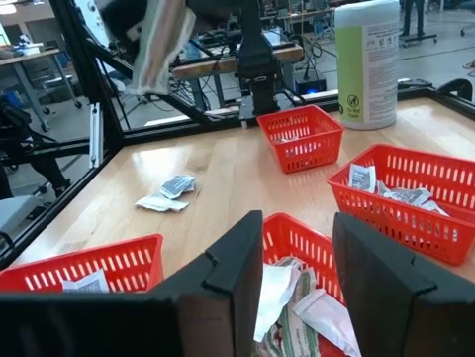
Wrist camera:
From the fingertips, the distance to the red basket @ 469,184 comes to 12.3 inches.
The along-axis distance from the fingertips to the small white packet @ 93,283 works out to 5.5 inches.
Relative to my fingers, the small white packet @ 93,283 is on my left.
In image space, the end effector points at the small white packet @ 93,283 after moving down.
